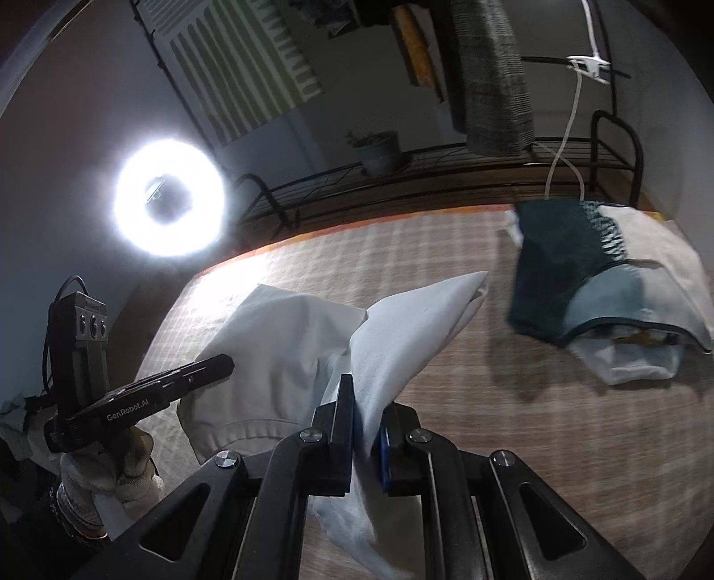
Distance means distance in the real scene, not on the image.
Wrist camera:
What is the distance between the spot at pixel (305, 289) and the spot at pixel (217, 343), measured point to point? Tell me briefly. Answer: Estimated: 0.214 metres.
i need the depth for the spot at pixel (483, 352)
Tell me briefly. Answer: I'd say 0.249 metres.
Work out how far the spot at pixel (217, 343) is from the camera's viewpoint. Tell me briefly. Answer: Looks like 0.206 metres.
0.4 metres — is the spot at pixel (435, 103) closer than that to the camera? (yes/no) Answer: No.
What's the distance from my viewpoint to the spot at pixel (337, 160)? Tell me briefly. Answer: It's roughly 1.345 metres from the lens.
